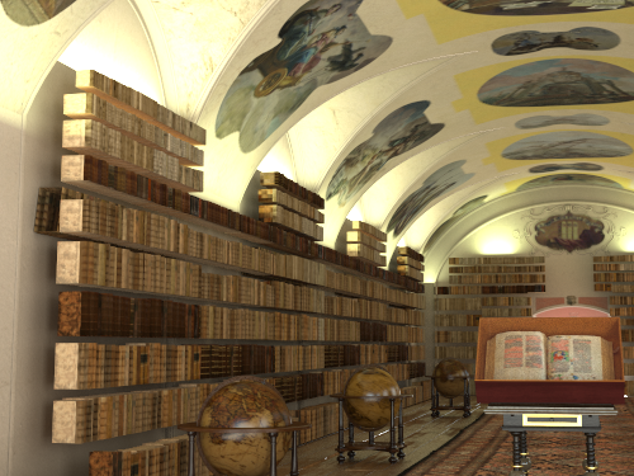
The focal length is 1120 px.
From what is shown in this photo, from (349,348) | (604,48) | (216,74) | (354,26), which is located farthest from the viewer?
(349,348)

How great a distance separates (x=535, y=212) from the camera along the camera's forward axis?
40.5 m

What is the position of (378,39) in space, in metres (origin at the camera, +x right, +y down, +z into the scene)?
(1.05, -3.38, 19.03)

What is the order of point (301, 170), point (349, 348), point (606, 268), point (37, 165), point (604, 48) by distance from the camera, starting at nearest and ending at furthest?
point (37, 165), point (604, 48), point (301, 170), point (349, 348), point (606, 268)

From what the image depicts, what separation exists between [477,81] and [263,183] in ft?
20.2

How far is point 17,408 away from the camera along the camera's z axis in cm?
1215

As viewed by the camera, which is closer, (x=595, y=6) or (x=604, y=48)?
(x=595, y=6)

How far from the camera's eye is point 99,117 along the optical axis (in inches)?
501

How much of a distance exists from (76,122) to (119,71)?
258 centimetres

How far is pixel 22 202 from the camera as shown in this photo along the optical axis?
39.7ft

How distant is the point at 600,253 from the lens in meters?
39.8

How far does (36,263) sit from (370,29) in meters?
7.97

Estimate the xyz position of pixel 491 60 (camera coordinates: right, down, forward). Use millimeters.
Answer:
(3500, -3564, 22339)

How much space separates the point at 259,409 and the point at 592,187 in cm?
3155

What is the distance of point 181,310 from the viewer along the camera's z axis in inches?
600

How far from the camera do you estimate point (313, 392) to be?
22589mm

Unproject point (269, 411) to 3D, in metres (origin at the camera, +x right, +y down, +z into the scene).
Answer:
(-0.44, 1.61, 10.56)

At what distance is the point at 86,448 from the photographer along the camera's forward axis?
45.4 feet

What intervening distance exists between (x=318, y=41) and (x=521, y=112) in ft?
36.4

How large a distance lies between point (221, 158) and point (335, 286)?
730cm

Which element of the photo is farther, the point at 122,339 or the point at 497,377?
the point at 122,339

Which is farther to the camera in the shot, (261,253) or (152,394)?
(261,253)

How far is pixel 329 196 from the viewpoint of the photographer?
2521cm
